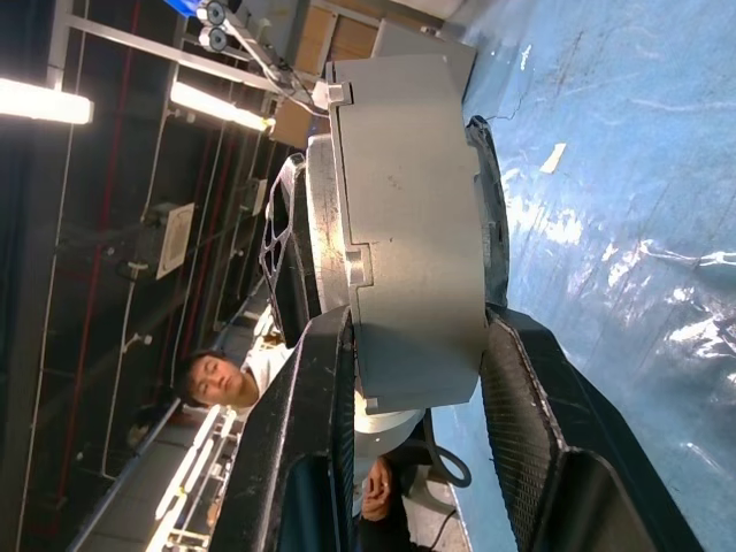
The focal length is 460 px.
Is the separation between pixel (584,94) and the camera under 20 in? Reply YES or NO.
YES
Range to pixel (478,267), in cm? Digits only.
8.6
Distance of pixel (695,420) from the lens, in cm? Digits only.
18.0
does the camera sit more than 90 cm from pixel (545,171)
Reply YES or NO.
NO
